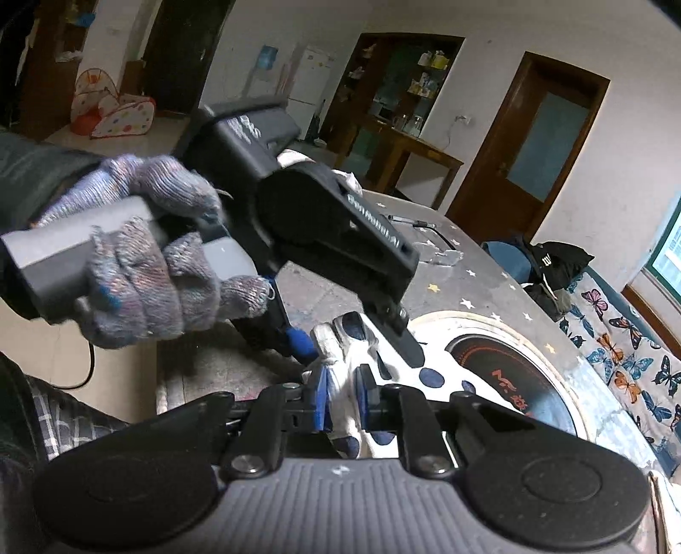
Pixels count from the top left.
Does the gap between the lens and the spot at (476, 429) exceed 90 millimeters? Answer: Nope.
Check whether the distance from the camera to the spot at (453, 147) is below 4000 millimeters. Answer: Yep.
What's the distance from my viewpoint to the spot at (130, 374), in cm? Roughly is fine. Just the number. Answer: 82
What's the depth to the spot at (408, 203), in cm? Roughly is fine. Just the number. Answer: 82
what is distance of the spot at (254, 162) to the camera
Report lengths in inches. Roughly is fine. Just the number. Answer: 6
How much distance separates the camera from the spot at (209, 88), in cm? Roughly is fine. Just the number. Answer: 338
